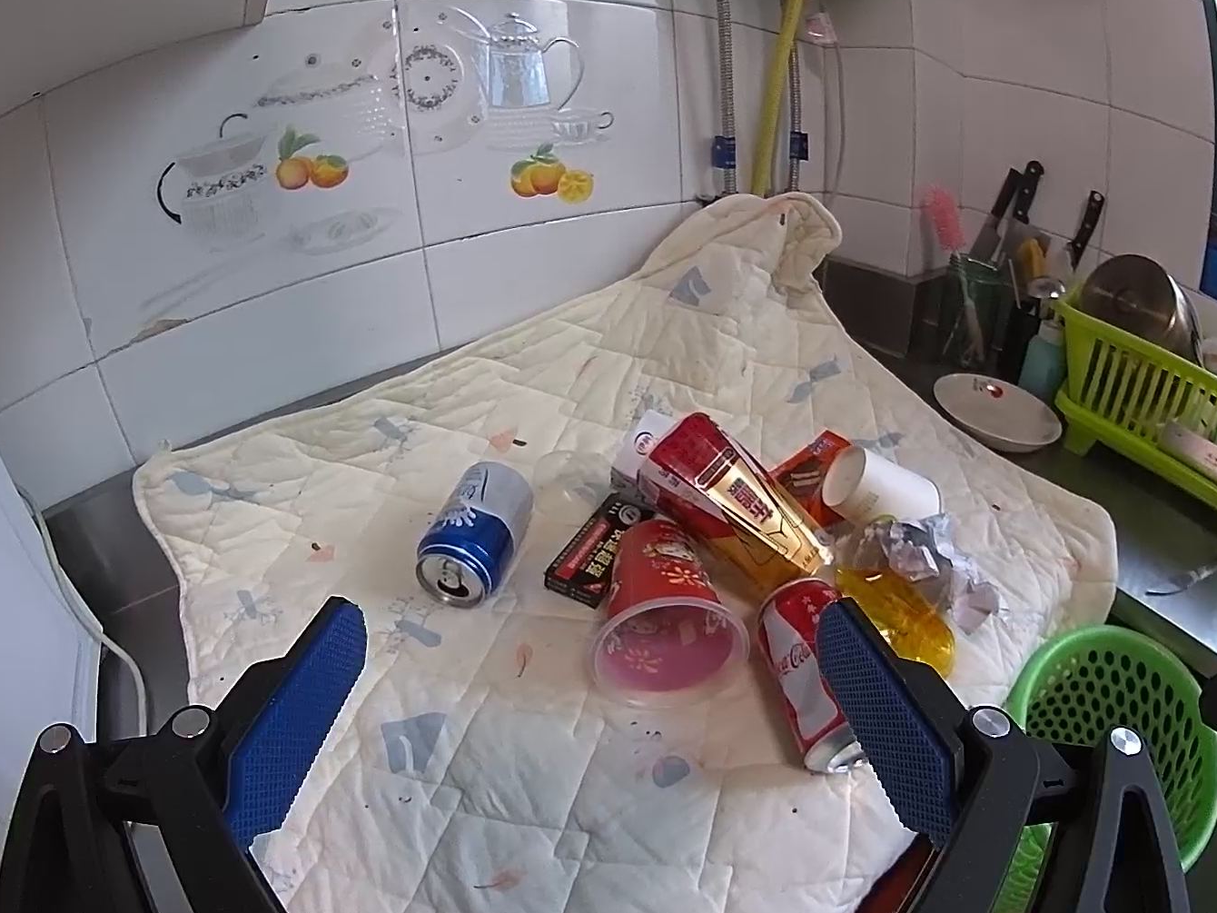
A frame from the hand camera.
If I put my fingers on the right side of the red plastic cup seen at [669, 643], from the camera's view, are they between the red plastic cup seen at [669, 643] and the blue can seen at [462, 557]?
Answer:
no
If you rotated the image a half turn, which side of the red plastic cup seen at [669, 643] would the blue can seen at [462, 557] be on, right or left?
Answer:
right
